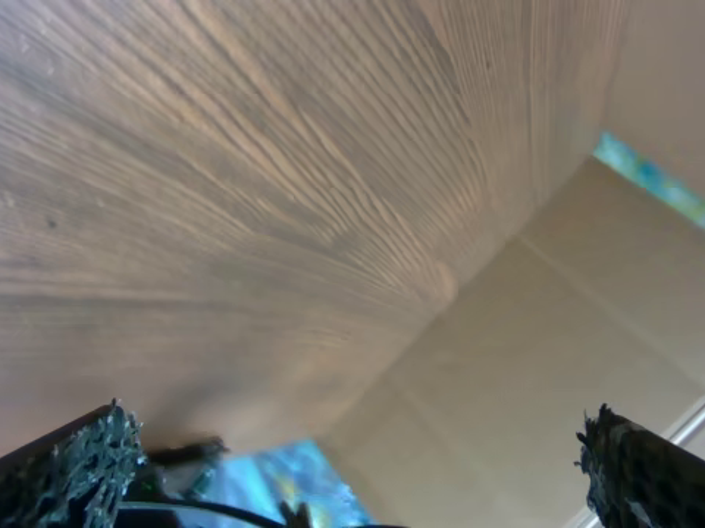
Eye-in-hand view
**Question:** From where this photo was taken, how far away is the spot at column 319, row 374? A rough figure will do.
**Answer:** approx. 71 cm

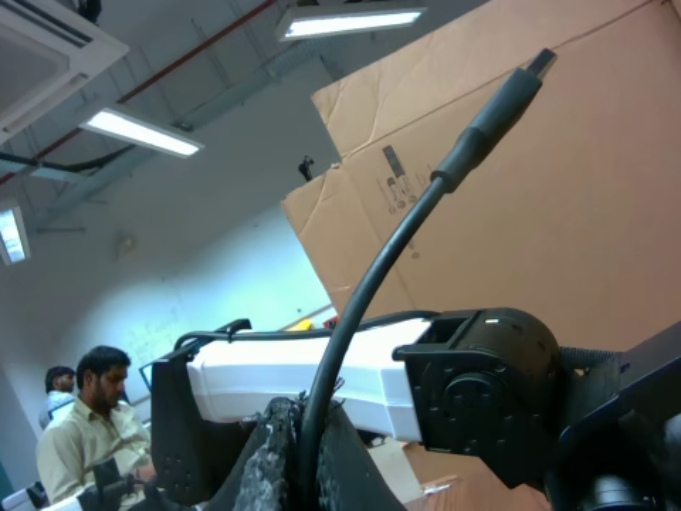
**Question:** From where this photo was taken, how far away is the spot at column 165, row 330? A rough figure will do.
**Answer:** approx. 434 cm

